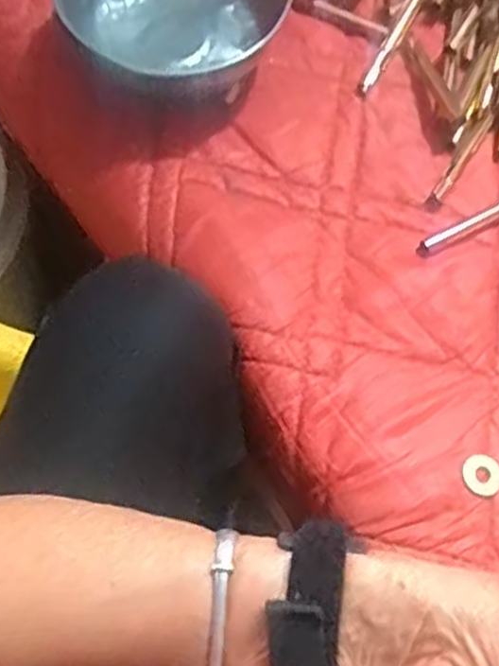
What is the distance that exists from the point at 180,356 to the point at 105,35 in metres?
0.236

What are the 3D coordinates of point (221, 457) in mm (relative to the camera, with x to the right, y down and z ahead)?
(-15, 67, 402)

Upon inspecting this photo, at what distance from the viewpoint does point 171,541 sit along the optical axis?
29.8 centimetres

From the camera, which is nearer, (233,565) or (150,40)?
(233,565)

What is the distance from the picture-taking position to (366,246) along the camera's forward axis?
454 millimetres

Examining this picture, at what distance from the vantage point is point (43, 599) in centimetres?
27.8

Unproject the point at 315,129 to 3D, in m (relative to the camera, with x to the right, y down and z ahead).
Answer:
(0.042, -0.127, 0.486)

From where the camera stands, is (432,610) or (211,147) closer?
(432,610)

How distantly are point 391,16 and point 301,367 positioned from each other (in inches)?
10.28

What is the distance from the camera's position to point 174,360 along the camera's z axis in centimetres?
39.7

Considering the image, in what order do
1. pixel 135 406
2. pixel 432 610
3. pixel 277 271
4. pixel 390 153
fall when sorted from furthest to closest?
pixel 390 153 > pixel 277 271 > pixel 135 406 > pixel 432 610

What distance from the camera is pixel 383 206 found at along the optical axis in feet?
1.529

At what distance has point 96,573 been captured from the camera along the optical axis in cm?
28.4

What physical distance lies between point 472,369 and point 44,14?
37.0 centimetres

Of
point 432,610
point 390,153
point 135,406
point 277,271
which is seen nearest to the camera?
point 432,610

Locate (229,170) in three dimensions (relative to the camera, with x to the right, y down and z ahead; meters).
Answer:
(-0.012, -0.098, 0.468)

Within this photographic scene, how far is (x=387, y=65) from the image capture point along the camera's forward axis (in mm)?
507

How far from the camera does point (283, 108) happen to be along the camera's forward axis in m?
0.488

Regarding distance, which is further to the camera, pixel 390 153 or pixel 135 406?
pixel 390 153

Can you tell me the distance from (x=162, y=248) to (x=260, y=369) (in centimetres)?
9.9

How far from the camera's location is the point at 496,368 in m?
0.420

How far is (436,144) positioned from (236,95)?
0.129 m

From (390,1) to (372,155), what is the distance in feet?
0.387
